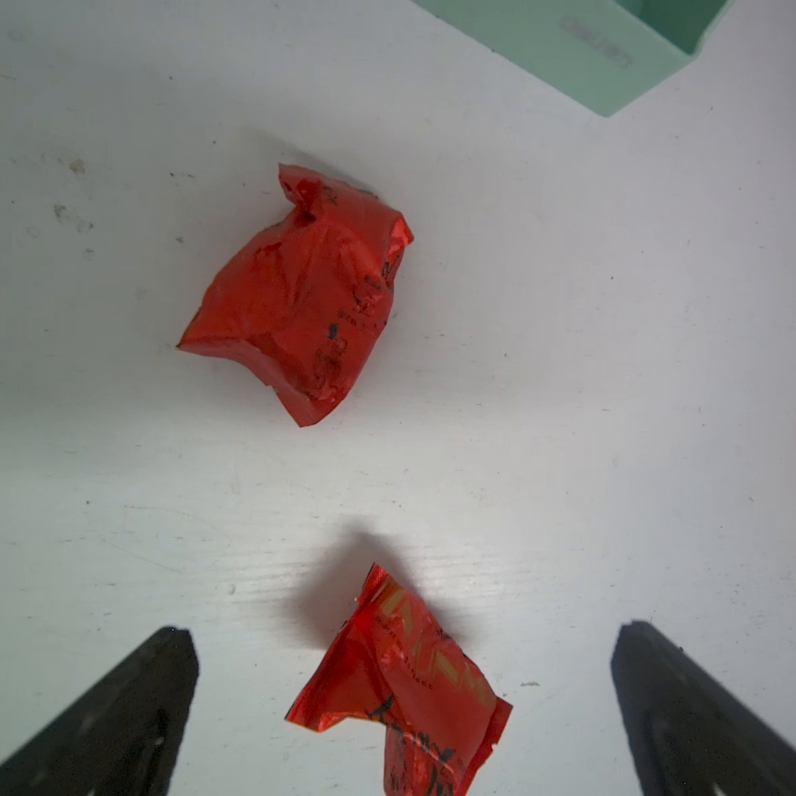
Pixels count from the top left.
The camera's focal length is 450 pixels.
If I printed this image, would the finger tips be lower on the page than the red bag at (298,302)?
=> Yes.
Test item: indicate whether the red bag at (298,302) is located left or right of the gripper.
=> It's left for the red bag at (298,302).
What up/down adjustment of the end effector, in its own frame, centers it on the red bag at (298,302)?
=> The up/down offset of the red bag at (298,302) from the tool axis, in the tool frame, is 1.9 in up.
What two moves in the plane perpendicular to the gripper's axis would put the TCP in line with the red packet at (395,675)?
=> Go 0.2 in to the left and 2.3 in down.
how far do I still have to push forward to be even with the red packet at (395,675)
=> The red packet at (395,675) is 1.2 in ahead.
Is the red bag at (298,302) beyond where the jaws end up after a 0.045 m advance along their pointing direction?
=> yes
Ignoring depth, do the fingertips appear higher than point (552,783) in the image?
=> Yes.
